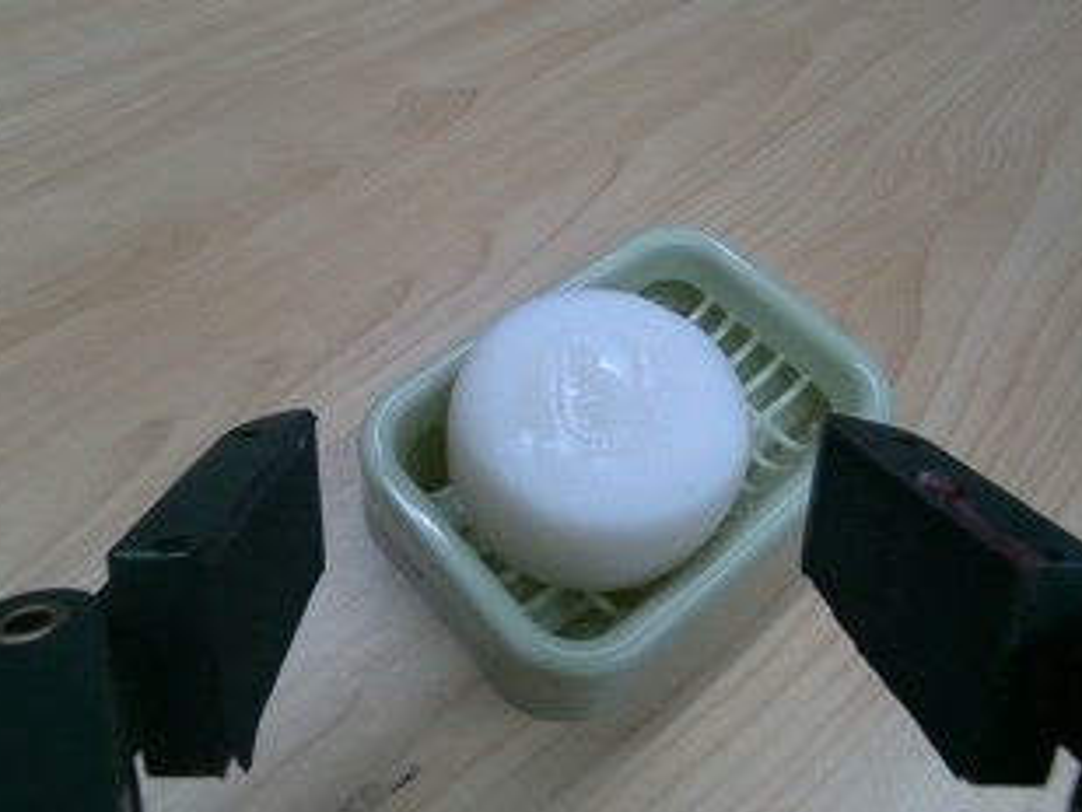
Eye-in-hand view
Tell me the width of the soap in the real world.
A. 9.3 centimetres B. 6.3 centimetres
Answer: B.
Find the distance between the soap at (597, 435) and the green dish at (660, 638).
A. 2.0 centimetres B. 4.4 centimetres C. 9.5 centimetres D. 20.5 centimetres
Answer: B.
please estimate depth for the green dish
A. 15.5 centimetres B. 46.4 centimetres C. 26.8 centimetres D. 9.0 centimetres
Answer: A.
